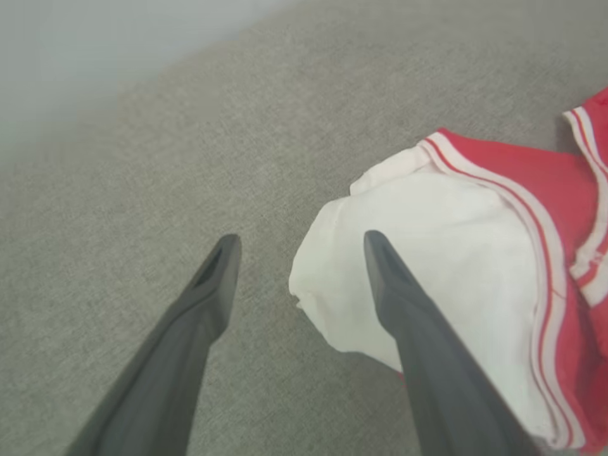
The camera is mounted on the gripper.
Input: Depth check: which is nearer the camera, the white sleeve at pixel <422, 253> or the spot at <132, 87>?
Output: Between the white sleeve at pixel <422, 253> and the spot at <132, 87>, the one more in the foreground is the white sleeve at pixel <422, 253>.
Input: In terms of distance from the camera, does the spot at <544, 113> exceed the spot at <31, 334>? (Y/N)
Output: Y.
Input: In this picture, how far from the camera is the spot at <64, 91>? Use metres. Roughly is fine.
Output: The spot at <64, 91> appears at a camera distance of 0.36 m.
